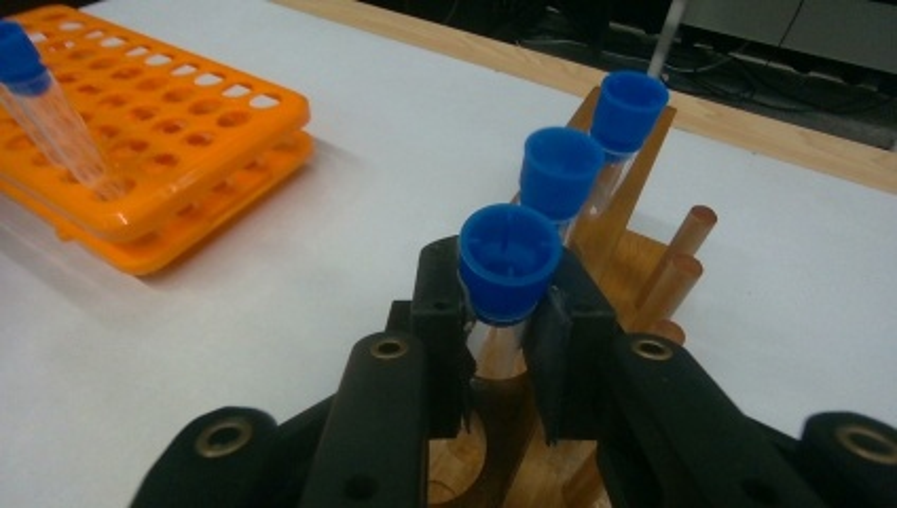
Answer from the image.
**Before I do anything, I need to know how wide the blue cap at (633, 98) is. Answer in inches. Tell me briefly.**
About 0.6 inches, judging by the image.

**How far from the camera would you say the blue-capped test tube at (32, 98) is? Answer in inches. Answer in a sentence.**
The depth is 6.3 inches.

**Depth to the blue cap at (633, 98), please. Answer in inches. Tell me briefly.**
Estimated at 4.6 inches.

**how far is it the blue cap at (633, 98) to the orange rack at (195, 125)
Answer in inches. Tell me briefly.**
8.3 inches or so.

